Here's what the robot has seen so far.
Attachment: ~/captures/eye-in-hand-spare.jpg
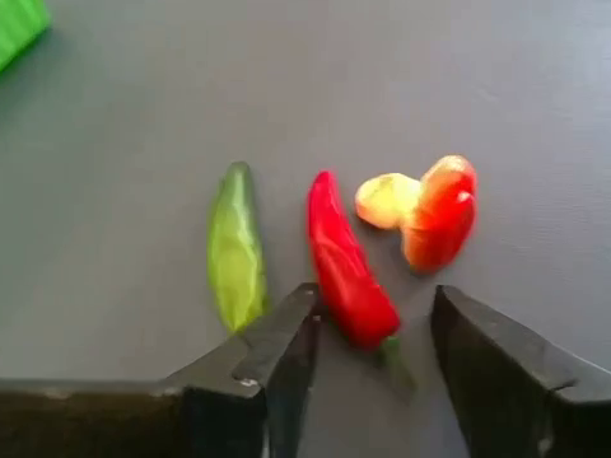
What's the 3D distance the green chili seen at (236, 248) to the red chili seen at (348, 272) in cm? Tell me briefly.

Roughly 2.9 cm in a straight line.

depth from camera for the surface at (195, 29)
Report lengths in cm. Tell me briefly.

The surface at (195, 29) sits about 15.2 cm away.

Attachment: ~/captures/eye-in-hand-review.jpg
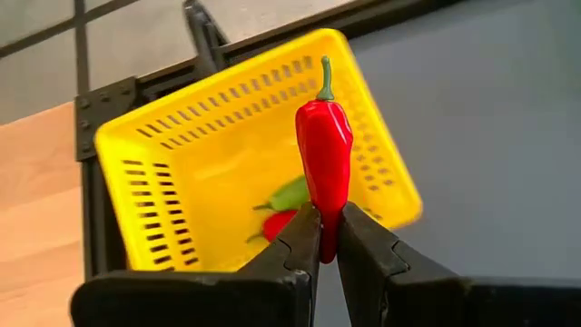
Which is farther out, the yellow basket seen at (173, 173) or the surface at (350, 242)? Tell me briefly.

The yellow basket seen at (173, 173), I'd say.

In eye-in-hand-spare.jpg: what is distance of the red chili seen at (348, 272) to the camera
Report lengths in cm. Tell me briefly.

Approximately 10.2 cm.

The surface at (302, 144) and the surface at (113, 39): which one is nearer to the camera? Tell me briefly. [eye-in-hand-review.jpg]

That would be the surface at (302, 144).

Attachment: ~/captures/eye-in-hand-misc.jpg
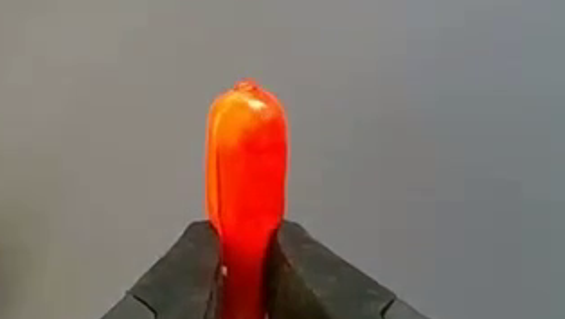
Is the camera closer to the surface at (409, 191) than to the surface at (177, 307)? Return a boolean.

False

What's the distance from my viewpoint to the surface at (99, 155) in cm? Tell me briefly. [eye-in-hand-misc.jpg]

Maybe 24.3 cm.

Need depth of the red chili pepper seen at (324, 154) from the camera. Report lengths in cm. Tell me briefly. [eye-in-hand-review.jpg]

It's roughly 9.3 cm from the lens.

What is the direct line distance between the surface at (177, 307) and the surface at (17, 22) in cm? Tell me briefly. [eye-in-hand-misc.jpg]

Roughly 21.8 cm.

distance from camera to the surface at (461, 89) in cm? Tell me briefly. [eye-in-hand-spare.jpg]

Close to 13.4 cm.

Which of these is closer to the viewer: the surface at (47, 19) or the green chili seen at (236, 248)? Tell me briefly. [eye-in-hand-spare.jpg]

The green chili seen at (236, 248) sits closer.

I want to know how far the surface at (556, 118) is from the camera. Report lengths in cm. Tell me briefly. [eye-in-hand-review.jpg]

Its depth is about 19.2 cm.

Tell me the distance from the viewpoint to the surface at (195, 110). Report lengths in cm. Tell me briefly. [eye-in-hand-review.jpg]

18.6 cm or so.

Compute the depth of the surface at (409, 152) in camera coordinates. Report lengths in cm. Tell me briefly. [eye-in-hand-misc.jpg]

Maybe 22.0 cm.

